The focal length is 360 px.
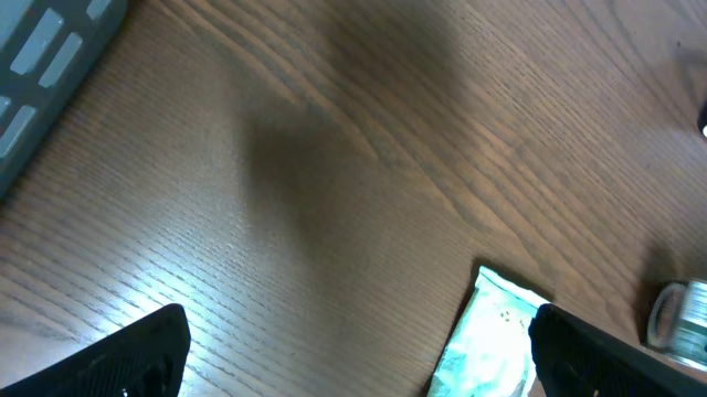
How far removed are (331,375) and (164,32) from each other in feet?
0.79

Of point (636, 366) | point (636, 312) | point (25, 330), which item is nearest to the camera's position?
point (636, 366)

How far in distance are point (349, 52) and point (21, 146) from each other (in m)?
0.18

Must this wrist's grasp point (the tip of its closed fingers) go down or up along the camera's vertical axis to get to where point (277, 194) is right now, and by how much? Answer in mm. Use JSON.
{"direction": "up", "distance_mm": 37}

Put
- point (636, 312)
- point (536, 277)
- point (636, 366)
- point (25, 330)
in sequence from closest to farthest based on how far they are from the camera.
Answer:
point (636, 366), point (25, 330), point (536, 277), point (636, 312)

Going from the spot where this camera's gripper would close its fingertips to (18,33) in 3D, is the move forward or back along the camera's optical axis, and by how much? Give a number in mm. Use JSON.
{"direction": "forward", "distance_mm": 24}

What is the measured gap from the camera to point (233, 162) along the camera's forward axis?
221mm

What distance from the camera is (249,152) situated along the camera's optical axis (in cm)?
22.4

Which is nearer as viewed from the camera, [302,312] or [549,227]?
[302,312]

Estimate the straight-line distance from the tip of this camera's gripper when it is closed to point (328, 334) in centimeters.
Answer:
15.4

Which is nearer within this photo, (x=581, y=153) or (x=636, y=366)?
(x=636, y=366)

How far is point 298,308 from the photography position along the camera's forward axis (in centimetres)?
23.2

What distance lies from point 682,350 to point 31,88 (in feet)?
1.46

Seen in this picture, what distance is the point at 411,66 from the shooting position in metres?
0.25

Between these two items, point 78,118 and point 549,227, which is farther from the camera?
point 549,227

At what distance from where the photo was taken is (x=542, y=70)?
28.5cm

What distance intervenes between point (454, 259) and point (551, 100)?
0.501 ft

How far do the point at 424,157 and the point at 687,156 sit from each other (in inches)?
10.66

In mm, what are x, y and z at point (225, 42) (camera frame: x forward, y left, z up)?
(220, 80, 97)

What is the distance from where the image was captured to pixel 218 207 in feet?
0.72

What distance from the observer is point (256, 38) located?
22.5 centimetres

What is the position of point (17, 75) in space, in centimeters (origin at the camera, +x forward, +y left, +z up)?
(12.8, 12.3, 4.5)

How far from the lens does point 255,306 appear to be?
0.738 feet

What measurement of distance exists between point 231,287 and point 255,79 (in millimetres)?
130

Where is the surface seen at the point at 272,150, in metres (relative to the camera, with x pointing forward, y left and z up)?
(0.228, 0.053, 0.031)

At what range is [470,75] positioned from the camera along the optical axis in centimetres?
26.7

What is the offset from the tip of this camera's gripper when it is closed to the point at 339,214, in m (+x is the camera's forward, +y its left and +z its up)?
(0.144, 0.010, 0.024)
